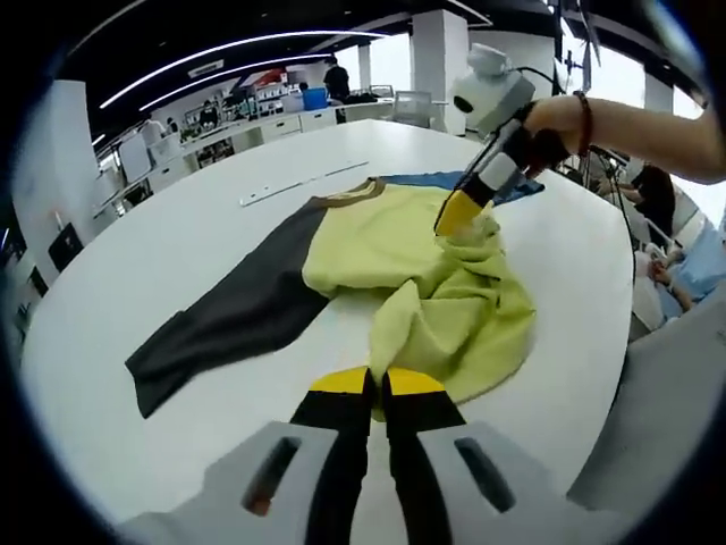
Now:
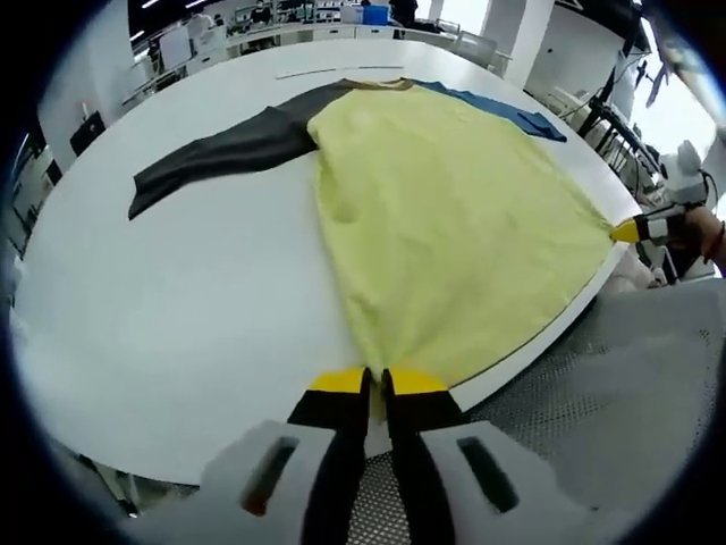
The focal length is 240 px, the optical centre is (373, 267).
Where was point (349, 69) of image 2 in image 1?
[316, 180]
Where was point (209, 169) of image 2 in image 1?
[215, 357]
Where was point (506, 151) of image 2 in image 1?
[505, 239]
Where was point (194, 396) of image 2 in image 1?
out of view
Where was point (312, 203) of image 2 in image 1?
hidden
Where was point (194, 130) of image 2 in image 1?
[173, 287]
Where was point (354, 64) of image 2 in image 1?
[318, 172]
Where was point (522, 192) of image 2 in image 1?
[536, 284]
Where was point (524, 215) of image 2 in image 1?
[547, 311]
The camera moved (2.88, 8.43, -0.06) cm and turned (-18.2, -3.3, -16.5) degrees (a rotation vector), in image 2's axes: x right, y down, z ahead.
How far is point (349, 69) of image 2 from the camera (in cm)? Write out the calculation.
Match in image 1: (316, 180)
Lens distortion: too large to triangulate
Depth by eye ≈ 37.7 cm
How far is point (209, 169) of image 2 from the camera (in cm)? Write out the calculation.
Match in image 1: (215, 357)
Lens distortion: too large to triangulate
Depth by eye ≈ 19.3 cm
